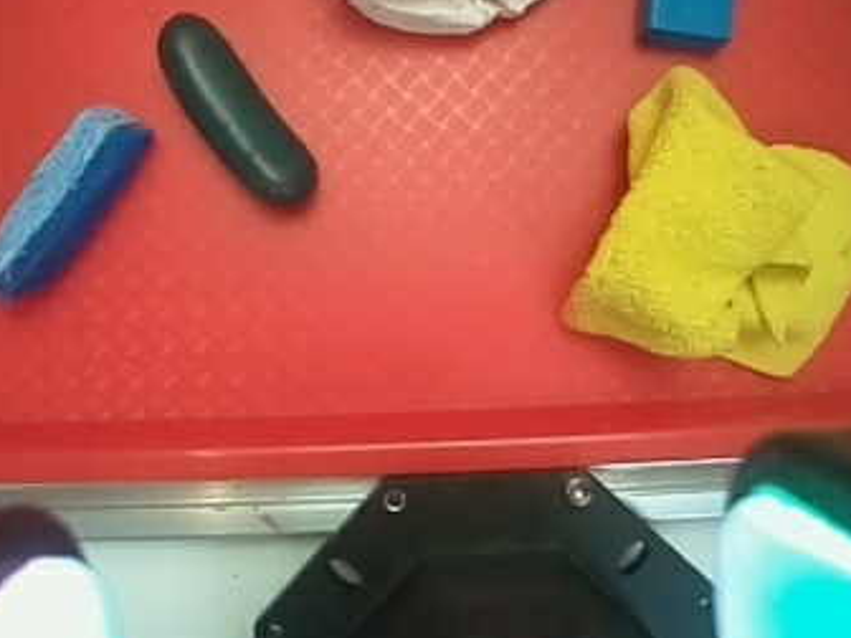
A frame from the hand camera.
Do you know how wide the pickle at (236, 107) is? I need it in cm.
2.4 cm, roughly.
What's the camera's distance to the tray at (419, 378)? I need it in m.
Around 0.286 m.
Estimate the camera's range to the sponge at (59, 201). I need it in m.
It's 0.260 m away.
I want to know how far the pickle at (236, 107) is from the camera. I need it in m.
Depth: 0.273 m.
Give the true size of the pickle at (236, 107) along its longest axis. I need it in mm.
About 78 mm, I think.
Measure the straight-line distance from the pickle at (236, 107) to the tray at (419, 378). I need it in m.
The distance is about 0.109 m.
